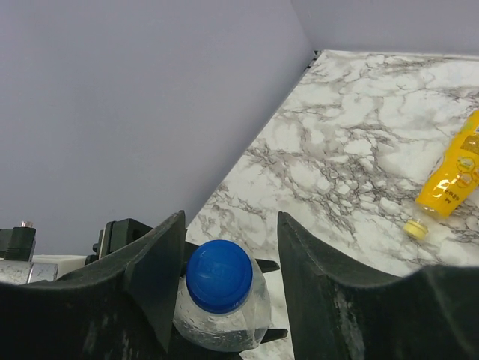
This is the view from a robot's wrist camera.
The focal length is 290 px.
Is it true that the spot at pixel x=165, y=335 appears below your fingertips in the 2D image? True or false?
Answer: True.
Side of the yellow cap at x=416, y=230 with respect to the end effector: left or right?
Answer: Right.
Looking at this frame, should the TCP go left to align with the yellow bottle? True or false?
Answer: False.
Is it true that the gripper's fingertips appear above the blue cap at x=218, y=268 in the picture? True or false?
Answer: True.
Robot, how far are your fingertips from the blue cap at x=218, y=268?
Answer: About 0.028 m.
